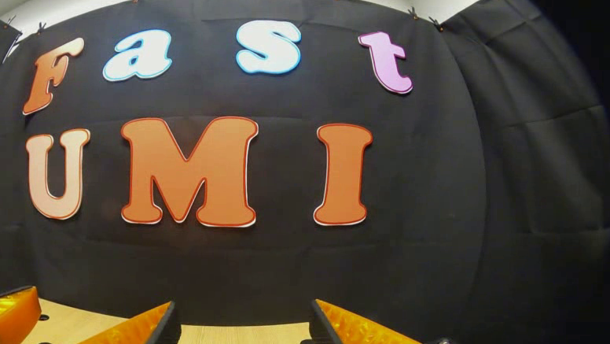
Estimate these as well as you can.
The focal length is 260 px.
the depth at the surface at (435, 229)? about 75.9 centimetres
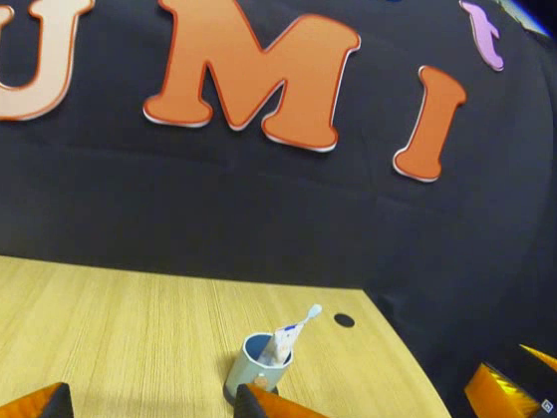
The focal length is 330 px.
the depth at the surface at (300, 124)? about 45.5 centimetres
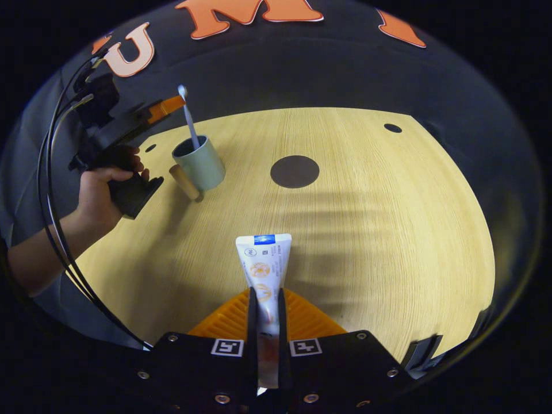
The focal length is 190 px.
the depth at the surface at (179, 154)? about 29.3 centimetres
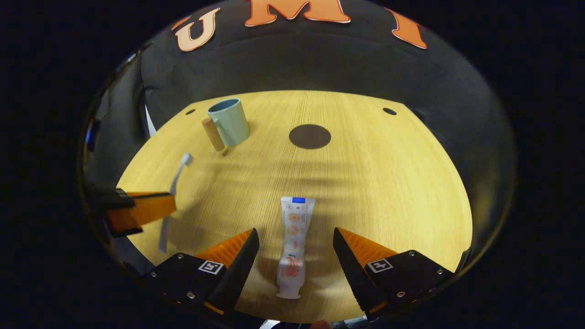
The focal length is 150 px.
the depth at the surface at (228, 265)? about 7.3 centimetres
